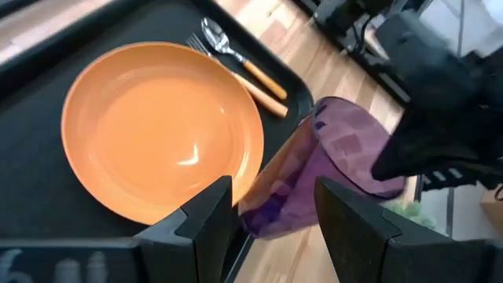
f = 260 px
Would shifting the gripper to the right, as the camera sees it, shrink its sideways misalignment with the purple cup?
yes
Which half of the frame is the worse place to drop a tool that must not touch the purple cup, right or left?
right
